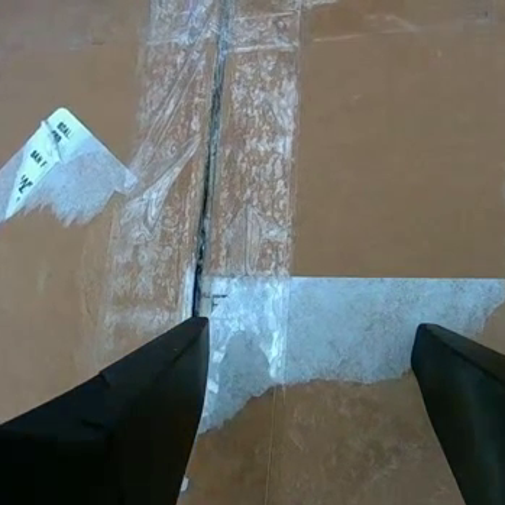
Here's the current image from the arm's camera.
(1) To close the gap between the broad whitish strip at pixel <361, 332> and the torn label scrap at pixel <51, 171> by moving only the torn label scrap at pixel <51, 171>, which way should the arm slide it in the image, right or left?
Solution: right
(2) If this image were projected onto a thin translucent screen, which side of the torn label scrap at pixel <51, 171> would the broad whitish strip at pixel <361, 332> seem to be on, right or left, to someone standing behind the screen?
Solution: left
